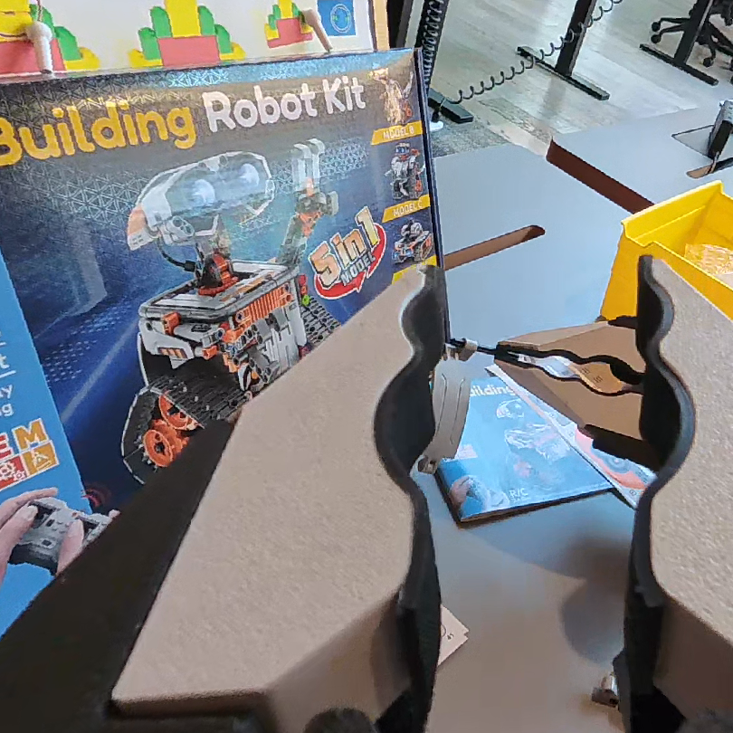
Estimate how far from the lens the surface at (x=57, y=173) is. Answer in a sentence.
It's 0.335 m away.
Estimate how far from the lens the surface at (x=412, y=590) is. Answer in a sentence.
It's 0.075 m away.
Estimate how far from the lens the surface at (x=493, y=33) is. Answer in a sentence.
It's 3.835 m away.
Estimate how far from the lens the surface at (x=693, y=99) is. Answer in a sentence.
It's 3.756 m away.
